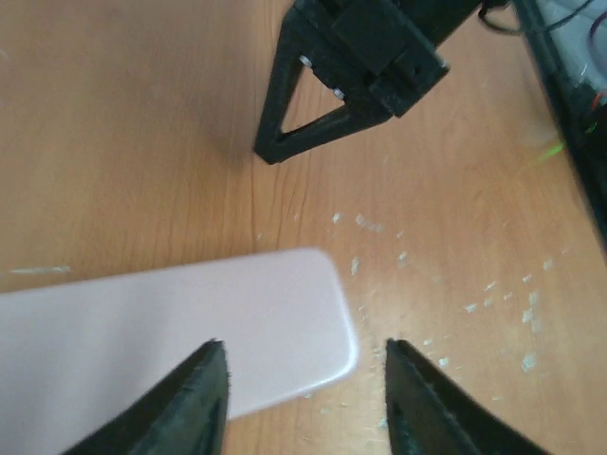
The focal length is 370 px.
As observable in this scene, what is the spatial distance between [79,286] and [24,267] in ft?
0.15

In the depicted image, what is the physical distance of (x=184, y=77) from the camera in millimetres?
256

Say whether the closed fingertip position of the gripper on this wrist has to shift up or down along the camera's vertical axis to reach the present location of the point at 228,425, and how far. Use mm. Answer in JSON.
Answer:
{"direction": "down", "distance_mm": 58}

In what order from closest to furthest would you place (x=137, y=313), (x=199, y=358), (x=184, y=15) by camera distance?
(x=199, y=358), (x=137, y=313), (x=184, y=15)

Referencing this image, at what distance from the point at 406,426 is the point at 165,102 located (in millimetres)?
232

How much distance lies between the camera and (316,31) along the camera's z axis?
158 millimetres

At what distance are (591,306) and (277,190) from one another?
27.2cm

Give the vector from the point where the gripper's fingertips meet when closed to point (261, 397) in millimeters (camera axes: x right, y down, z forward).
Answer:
(-18, 36, 61)

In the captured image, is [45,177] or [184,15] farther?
[184,15]

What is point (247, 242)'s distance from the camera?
0.22 meters

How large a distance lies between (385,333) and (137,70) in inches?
9.19

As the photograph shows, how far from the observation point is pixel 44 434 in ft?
0.42

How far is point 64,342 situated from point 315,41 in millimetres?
158

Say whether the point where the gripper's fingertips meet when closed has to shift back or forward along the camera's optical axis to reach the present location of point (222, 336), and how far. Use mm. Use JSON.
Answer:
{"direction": "forward", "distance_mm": 65}

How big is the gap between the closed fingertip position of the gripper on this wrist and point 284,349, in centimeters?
7.6

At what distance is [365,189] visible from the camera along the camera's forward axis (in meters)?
0.27

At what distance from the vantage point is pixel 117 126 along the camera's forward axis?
22.2 cm

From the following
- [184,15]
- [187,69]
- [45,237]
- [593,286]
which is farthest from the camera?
[593,286]

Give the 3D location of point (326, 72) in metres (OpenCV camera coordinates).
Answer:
(0.012, -0.070, 0.165)

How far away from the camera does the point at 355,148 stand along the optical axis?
282 mm

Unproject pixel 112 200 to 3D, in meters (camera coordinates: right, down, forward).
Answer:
(-0.103, -0.015, 0.202)

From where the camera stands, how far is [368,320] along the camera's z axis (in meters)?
0.22

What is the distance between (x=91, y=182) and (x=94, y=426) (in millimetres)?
126

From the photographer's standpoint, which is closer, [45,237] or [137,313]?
[137,313]

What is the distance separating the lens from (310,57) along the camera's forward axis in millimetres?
164

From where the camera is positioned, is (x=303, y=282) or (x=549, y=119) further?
(x=549, y=119)

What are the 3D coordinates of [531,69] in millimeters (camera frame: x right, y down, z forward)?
(278, -192, 442)
